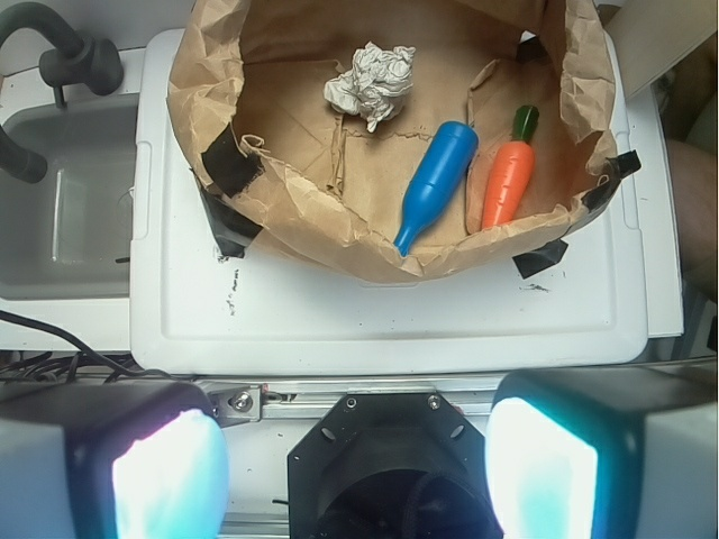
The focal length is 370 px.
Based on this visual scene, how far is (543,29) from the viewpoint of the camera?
0.747 ft

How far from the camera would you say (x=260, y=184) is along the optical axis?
0.178m

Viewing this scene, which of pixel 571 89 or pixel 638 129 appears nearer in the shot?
pixel 571 89

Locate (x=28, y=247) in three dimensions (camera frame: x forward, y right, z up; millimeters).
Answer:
(313, -282, 25)

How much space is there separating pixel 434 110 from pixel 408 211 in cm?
9.4

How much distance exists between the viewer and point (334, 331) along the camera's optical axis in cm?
28.4

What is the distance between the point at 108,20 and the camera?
0.295m

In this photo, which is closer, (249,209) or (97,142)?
(249,209)

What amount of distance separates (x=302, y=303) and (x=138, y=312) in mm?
131

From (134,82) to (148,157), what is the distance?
0.083 m

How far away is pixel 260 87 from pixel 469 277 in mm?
228

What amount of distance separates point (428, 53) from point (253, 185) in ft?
0.714

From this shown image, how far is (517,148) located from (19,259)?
1.412 feet

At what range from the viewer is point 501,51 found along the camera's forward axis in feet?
0.952

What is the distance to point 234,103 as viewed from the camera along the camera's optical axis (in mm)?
197

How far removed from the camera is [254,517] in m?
0.278

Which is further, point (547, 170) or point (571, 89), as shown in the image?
point (547, 170)

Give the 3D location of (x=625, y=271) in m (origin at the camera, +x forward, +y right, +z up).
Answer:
(0.282, 0.226, 0.003)

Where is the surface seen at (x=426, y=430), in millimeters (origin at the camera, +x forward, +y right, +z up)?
(256, 59, -109)

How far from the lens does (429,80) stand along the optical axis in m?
0.298

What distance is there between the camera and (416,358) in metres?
0.280
